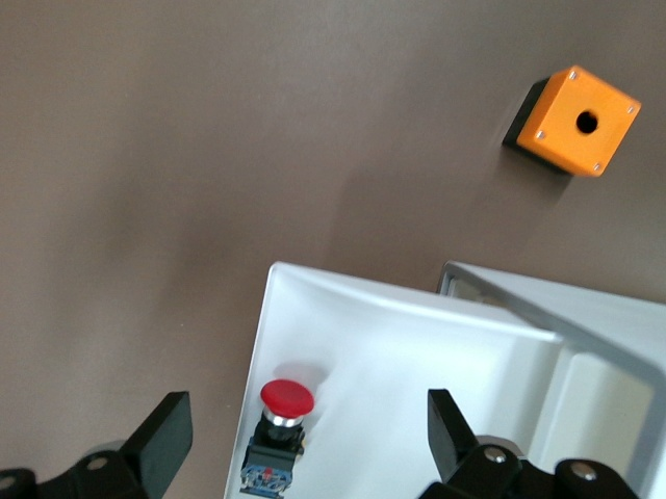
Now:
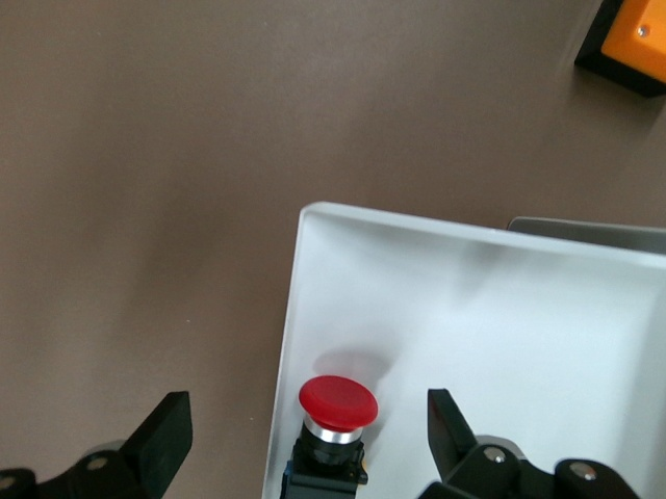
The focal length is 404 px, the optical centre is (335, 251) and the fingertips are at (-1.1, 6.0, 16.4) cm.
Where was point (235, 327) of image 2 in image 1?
[219, 333]
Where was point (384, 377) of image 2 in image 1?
[323, 383]
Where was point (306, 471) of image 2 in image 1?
[262, 444]
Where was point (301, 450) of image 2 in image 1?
[260, 430]
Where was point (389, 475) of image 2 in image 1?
[322, 451]
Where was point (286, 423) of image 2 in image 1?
[251, 411]
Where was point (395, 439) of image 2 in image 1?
[329, 426]
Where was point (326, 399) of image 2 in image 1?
[279, 396]
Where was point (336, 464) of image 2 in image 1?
[282, 440]
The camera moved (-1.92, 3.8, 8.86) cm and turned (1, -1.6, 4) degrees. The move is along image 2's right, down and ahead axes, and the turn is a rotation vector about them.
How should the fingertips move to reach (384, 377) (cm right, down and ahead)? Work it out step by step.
Same point in image 1: (323, 383)
Lens distortion: small
Without the rotation = (323, 383) rotated by (-1, 1.6, -4) degrees = (344, 391)
Shift in x = 344 - 384 = -40 px
Pixels from centre = 344 - 335 = 9 px
Depth = (focal length * move right - pixels from centre * move ahead) / shift = (404 * (-1.92) - 9 * 8.86) / (-40) = (-775.68 - 79.74) / (-40) = -855.42 / (-40) = 21.4 cm
Right of the camera = (x - centre x) * depth / focal length = (384 - 335) * 21.4 / 404 = 2.6 cm
Down from the camera = (y - centre y) * depth / focal length = (377 - 251) * 21.4 / 404 = 6.7 cm
From the fingertips = (right, down, depth) - fingertips = (2.6, 6.7, 21.4) - (-1.1, 6.0, 16.4) = (3.7, 0.7, 5.0) cm
If I closed now, would that point be between the fingertips? no
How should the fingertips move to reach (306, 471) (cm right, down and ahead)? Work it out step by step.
Same point in image 1: (262, 444)
Lens distortion: small
Without the rotation = (262, 444) rotated by (-1, 1.6, -4) degrees = (287, 456)
Shift in x = 287 - 306 = -19 px
Pixels from centre = 287 - 335 = -48 px
Depth = (focal length * move right - pixels from centre * move ahead) / shift = (404 * (-1.92) - (-48) * 8.86) / (-19) = (-775.68 - (-425.28)) / (-19) = -350.4 / (-19) = 18.4 cm
Right of the camera = (x - centre x) * depth / focal length = (306 - 335) * 18.4 / 404 = -1.3 cm
Down from the camera = (y - centre y) * depth / focal length = (471 - 251) * 18.4 / 404 = 10.0 cm
From the fingertips = (right, down, depth) - fingertips = (-1.3, 10.0, 18.4) - (-1.1, 6.0, 16.4) = (-0.2, 4.0, 2.0) cm
If I closed now, would that point be between the fingertips? no
